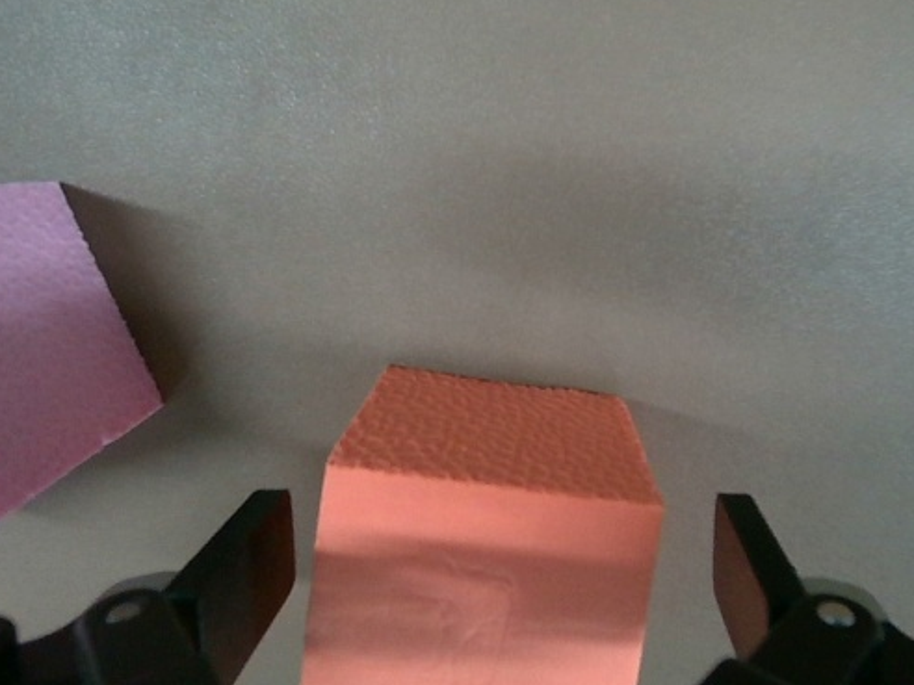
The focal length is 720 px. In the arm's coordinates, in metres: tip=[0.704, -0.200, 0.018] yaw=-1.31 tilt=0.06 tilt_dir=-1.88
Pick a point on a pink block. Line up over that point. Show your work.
Pink block: pixel (491, 513)
Going straight down, the gripper lands at: (503, 534)
Gap right in the image ≈ -0.001 m
Gap up in the image ≈ 0.024 m
Image right, in the arm's axes = (cos(yaw), sin(yaw)) = (cos(-1.31), sin(-1.31)) = (0.258, -0.966)
Image up, in the arm's axes = (-sin(yaw), cos(yaw)) = (0.966, 0.258)
Move = gap right · image right + gap up · image up = -0.001 · (0.258, -0.966) + 0.024 · (0.966, 0.258) = (0.023, 0.007) m
Target = tip + move = (0.704, -0.200) + (0.023, 0.007) = (0.727, -0.193) m
Length of the move = √(0.023² + 0.007²) = 0.024 m
Lined up already (within 0.02 m)? 0.024 ≥ 0.02, so no
